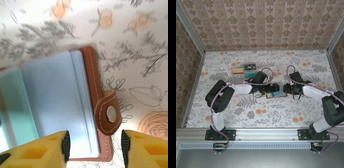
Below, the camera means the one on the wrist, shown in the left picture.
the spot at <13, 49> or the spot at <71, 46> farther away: The spot at <13, 49>.
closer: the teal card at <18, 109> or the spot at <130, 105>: The spot at <130, 105>.
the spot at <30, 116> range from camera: 5.8 inches.
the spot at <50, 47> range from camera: 5.5 inches.
